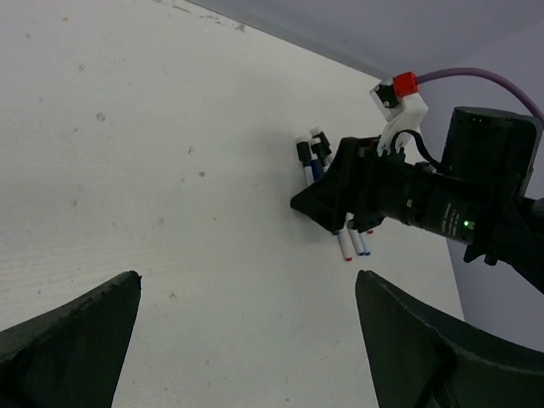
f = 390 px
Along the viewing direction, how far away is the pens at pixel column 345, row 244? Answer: approximately 529 millimetres
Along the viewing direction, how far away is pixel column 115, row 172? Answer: approximately 338 millimetres
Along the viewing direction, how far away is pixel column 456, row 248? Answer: approximately 756 millimetres
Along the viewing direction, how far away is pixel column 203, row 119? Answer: approximately 417 millimetres
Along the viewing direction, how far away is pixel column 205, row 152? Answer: approximately 408 millimetres
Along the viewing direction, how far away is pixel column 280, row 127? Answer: approximately 498 millimetres
